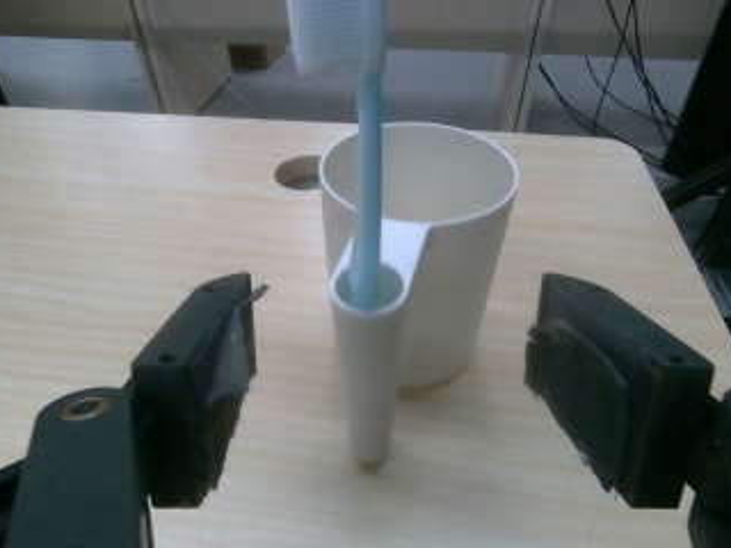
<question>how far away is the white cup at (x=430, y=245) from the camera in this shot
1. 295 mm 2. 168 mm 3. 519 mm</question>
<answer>2.</answer>
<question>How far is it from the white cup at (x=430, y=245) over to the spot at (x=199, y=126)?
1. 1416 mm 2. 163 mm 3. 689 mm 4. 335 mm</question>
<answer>4.</answer>
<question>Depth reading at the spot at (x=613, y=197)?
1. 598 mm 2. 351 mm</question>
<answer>2.</answer>
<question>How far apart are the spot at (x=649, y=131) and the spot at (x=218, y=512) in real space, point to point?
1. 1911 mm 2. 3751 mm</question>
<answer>1.</answer>
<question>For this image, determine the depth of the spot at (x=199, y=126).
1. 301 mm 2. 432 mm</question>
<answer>2.</answer>
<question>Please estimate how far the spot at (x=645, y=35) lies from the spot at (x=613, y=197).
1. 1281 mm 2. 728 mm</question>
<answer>1.</answer>
